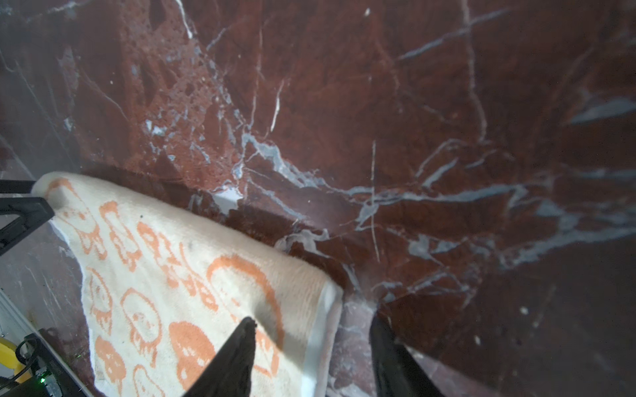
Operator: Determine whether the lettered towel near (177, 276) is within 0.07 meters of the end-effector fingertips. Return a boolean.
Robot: false
